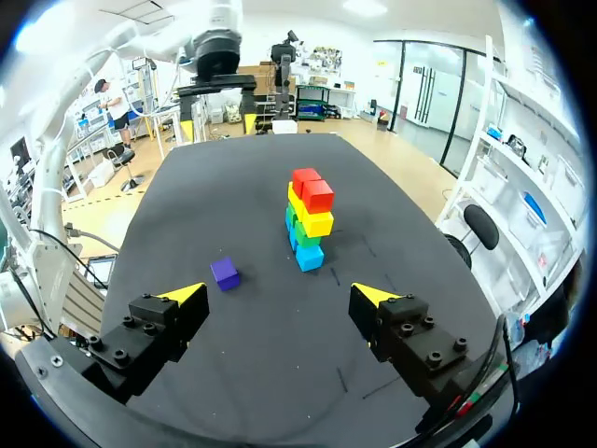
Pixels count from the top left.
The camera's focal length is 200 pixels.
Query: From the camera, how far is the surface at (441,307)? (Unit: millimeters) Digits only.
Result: 221
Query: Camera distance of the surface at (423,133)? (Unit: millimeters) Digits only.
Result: 2886
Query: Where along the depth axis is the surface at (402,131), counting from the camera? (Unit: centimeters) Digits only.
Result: 342.7
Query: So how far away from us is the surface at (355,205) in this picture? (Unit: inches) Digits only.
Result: 15.9
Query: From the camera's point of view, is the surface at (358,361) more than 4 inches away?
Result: yes
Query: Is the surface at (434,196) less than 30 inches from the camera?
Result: no
